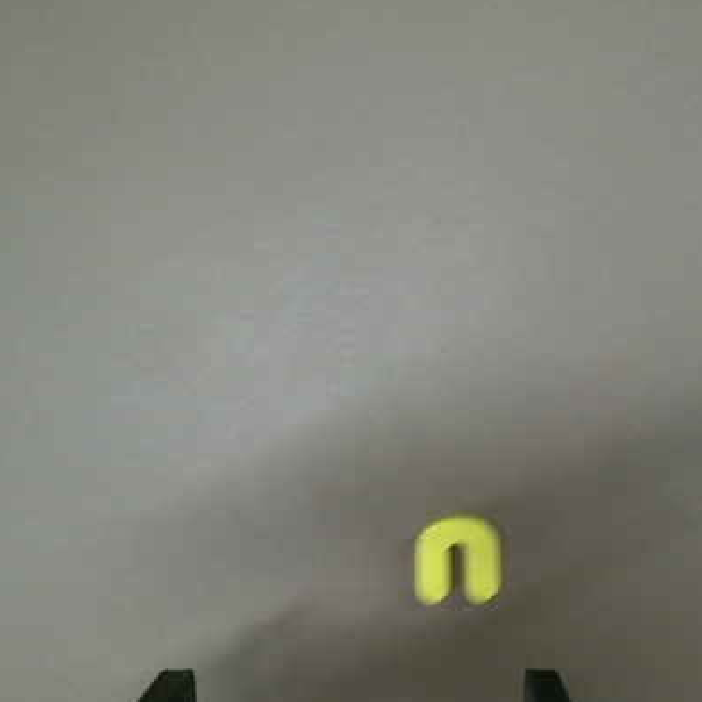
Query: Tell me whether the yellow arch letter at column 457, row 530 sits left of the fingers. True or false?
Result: False.
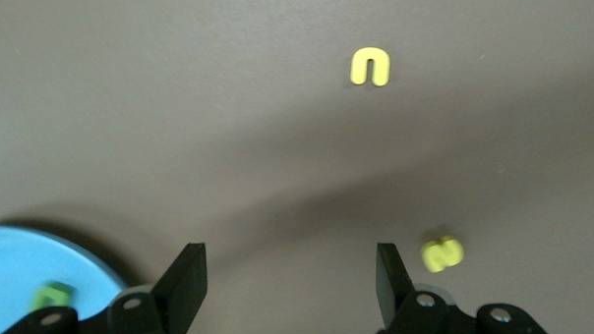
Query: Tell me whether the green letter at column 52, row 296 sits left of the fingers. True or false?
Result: True.
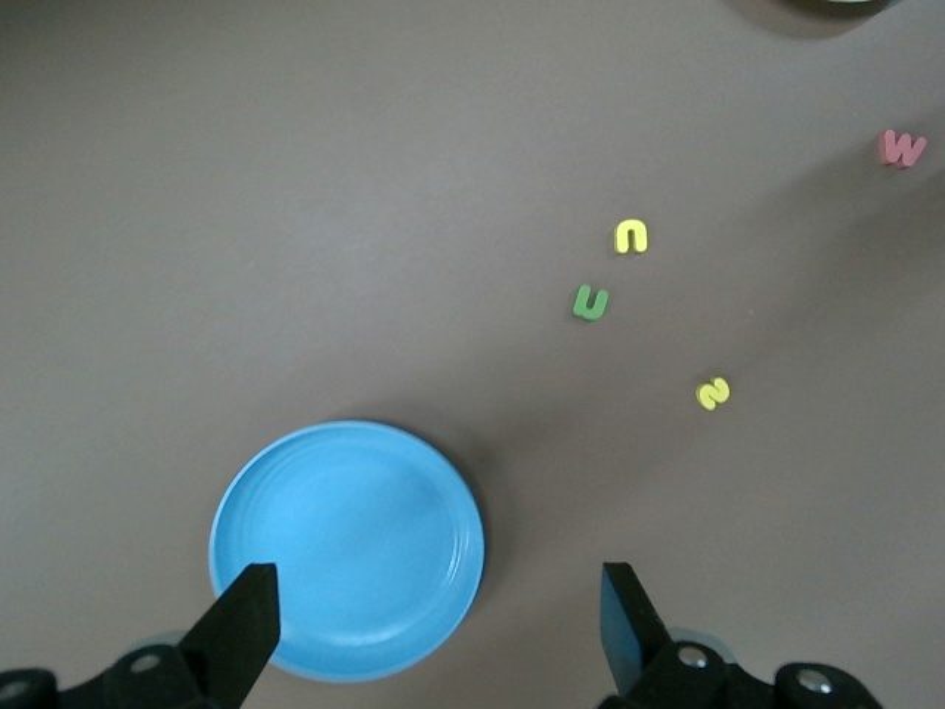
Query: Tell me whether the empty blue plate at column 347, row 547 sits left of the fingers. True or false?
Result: True.
